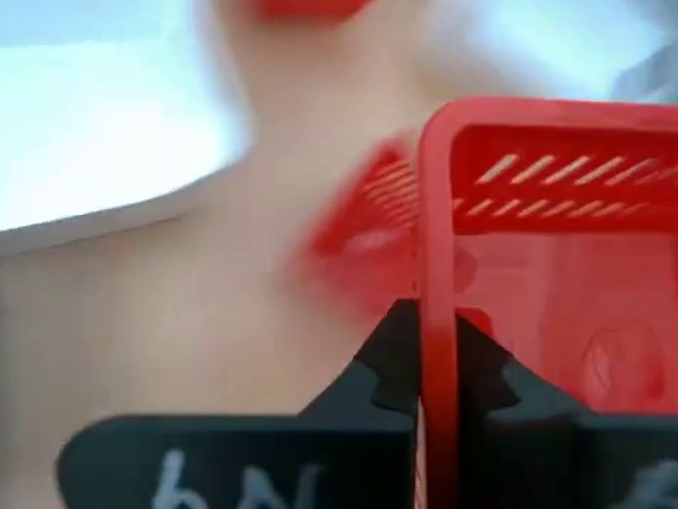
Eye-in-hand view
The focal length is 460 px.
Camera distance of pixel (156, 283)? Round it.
11 inches
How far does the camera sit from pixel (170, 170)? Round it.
12 inches
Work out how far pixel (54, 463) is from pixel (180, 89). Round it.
9 inches
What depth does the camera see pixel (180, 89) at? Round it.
13 inches
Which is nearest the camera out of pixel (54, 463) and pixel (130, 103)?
pixel (54, 463)
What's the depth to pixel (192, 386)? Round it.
11 inches
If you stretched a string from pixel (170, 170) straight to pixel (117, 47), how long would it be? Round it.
4 inches
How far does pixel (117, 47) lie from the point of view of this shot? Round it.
12 inches
